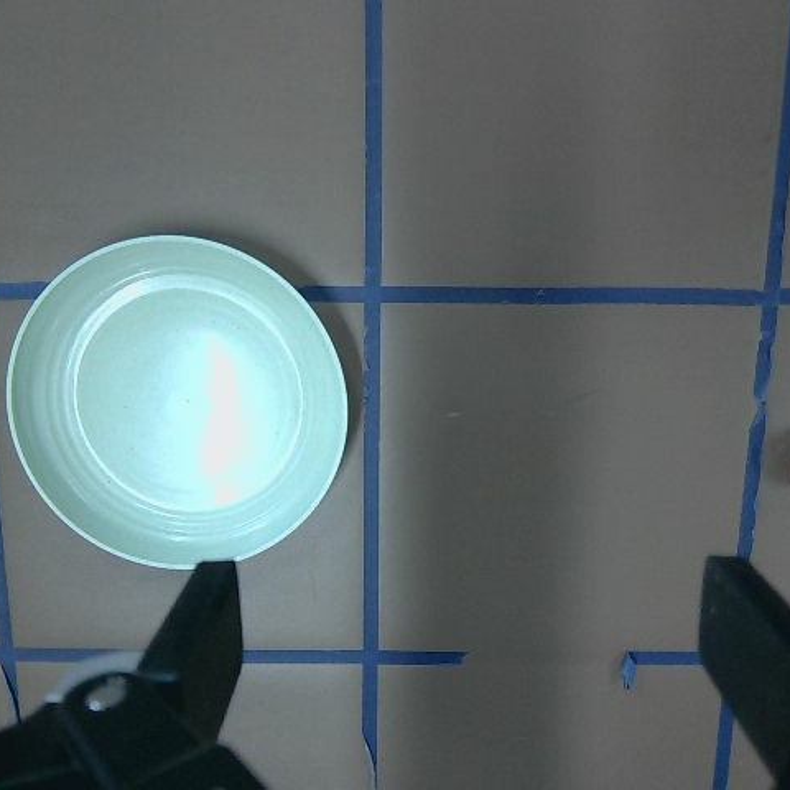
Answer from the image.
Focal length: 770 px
Input: Give the depth of the plate at (178,400) relative to the camera.
(A) 0.676 m
(B) 0.319 m
(C) 0.465 m
(D) 0.984 m
Output: C
Input: width of the plate at (178,400)?
(A) 0.197 m
(B) 0.427 m
Output: A
